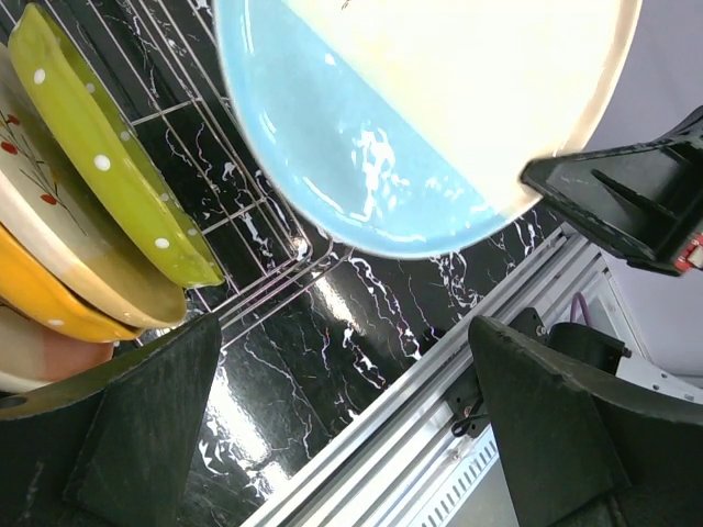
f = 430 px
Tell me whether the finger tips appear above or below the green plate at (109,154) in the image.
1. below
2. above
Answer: 1.
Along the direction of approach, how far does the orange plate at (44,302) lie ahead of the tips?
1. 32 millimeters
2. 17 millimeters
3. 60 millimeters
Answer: 1.
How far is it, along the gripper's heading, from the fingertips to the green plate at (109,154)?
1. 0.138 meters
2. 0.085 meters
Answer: 2.
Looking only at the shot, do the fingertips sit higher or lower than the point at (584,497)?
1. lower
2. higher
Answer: 2.
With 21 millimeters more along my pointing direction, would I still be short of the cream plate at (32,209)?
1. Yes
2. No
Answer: 1.
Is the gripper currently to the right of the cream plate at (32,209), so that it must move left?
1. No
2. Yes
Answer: 2.
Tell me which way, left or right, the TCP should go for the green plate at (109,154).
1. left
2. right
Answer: 1.
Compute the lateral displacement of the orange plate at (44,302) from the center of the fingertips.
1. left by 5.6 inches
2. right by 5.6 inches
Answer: 1.
